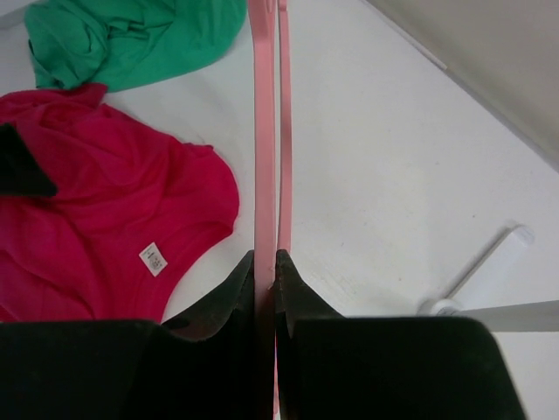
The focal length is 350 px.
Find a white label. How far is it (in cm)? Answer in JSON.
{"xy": [150, 255], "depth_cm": 40.6}
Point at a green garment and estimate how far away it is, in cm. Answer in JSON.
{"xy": [123, 44], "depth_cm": 50.2}
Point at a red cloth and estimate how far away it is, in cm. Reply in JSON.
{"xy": [136, 188], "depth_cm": 40.5}
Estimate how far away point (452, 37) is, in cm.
56.2
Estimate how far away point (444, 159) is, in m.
0.52
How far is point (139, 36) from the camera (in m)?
0.51
